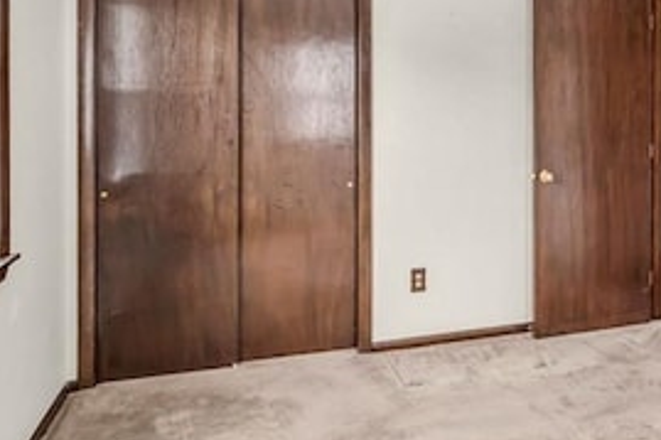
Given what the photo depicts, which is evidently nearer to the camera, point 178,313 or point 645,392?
point 645,392

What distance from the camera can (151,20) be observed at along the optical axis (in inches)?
131

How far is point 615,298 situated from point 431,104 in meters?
1.56

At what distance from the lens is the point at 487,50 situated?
359cm

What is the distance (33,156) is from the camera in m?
2.89

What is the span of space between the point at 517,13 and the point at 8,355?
277cm

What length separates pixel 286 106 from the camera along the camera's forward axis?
3.51 meters

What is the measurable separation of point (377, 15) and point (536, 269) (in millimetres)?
1623

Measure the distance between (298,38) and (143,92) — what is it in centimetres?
76

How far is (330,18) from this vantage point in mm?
3467

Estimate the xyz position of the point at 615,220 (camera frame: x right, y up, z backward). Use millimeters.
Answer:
(1651, -5, -3754)

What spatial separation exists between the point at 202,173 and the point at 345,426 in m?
1.37

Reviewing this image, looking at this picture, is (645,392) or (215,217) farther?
(215,217)

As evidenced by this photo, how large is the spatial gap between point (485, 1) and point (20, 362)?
264cm

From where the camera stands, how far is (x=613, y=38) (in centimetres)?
359

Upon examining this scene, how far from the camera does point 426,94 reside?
3.57 meters

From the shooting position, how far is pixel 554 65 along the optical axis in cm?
355

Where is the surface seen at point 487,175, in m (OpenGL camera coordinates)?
(0.88, 0.25, -3.71)

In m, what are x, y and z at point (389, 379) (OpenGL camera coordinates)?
(0.31, -0.72, -3.32)

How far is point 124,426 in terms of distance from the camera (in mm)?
3073

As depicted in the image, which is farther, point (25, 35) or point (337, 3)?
point (337, 3)
